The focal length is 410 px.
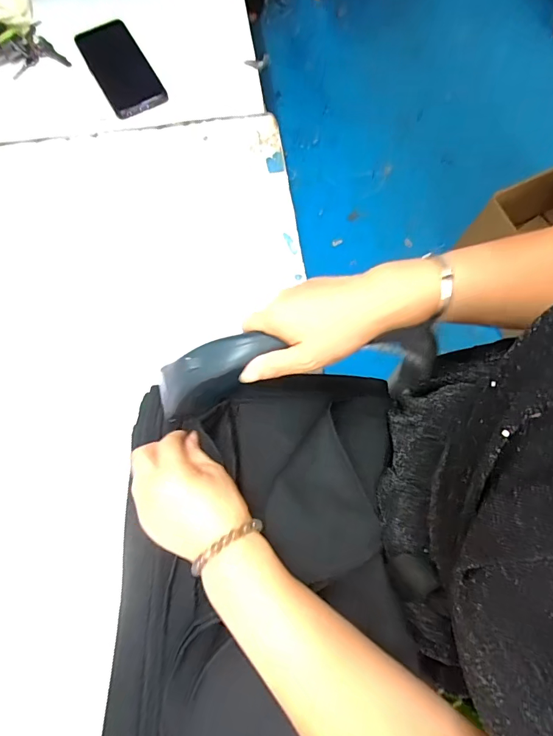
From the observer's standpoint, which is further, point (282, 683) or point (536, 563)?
point (282, 683)

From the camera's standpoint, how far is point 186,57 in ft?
2.12

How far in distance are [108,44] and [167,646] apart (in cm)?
77.8

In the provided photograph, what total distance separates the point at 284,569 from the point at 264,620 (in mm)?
39

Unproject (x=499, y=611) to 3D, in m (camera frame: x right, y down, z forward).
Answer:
(0.085, 0.092, 0.157)

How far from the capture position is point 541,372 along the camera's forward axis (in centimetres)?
18.0

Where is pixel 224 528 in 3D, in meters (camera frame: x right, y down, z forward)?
(-0.041, 0.128, 0.329)

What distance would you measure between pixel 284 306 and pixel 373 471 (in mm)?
172

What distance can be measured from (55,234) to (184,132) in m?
0.23

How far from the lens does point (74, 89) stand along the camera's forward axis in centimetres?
58.4

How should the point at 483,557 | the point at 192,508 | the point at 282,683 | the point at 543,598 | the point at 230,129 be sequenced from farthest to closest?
the point at 230,129 → the point at 192,508 → the point at 282,683 → the point at 483,557 → the point at 543,598

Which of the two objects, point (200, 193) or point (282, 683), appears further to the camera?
point (200, 193)

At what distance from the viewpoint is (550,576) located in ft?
0.49

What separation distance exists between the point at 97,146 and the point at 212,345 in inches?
15.48

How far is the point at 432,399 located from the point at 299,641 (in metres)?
0.22

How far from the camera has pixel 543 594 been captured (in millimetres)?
147

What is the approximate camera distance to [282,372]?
13.75 inches

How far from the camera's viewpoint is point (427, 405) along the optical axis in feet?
1.20

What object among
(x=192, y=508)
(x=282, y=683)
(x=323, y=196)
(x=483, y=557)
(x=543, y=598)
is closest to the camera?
(x=543, y=598)

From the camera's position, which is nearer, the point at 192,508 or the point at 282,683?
the point at 282,683

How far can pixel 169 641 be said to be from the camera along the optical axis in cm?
36.8

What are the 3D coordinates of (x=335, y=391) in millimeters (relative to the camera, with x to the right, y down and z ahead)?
(60, 24, 420)

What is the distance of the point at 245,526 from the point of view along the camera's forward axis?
1.105 feet
